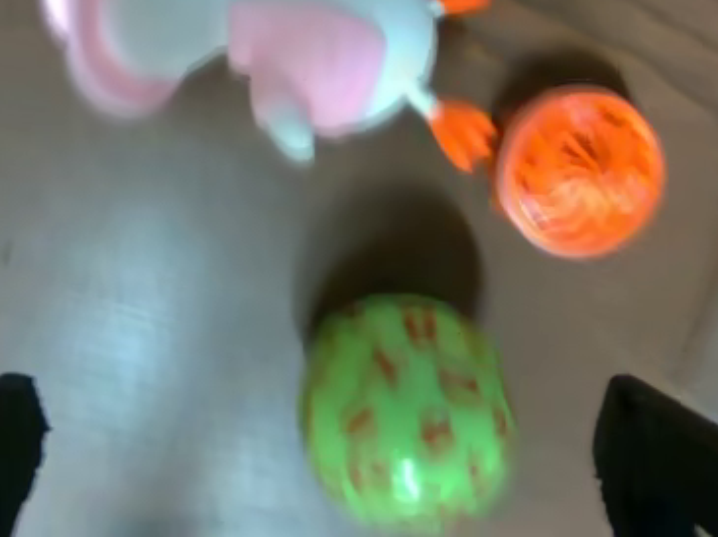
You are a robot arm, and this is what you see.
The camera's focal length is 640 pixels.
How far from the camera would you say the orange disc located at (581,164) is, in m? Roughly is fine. Roughly 0.20m
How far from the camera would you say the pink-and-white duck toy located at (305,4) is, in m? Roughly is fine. Roughly 0.16m
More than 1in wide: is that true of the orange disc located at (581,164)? Yes
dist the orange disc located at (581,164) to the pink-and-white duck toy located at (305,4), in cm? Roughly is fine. Roughly 10cm
